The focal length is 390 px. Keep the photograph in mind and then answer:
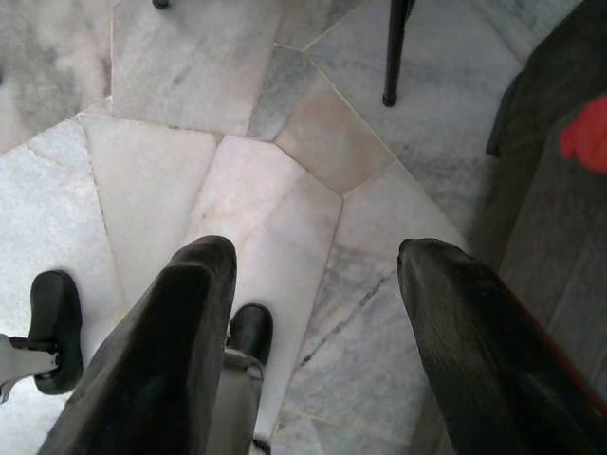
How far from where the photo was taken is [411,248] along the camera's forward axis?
9.5 centimetres

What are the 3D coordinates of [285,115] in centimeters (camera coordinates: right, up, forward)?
(-3.1, 18.8, 66.3)

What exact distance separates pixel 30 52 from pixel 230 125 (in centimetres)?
36.8

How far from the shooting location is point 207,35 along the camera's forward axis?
66.6 centimetres

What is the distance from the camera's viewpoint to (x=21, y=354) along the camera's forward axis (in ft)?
1.754

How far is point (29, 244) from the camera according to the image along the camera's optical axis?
2.082 feet

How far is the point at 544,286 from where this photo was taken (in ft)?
1.141

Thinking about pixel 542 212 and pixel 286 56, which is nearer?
pixel 542 212

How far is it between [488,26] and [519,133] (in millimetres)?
277

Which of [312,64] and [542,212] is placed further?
[312,64]

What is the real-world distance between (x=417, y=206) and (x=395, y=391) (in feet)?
1.050

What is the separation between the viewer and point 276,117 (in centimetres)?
66.2

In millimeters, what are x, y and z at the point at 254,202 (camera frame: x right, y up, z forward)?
(-83, 35, 654)

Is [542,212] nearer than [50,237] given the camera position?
Yes

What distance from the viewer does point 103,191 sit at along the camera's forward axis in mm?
644

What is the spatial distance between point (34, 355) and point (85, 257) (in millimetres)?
163

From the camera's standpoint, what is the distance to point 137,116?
0.654 meters

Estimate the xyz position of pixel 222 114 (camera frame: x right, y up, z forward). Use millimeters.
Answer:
(-140, 189, 660)

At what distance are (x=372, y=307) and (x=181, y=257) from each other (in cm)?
60.2

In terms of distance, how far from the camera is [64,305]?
61.3 cm

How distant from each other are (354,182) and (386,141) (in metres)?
0.092
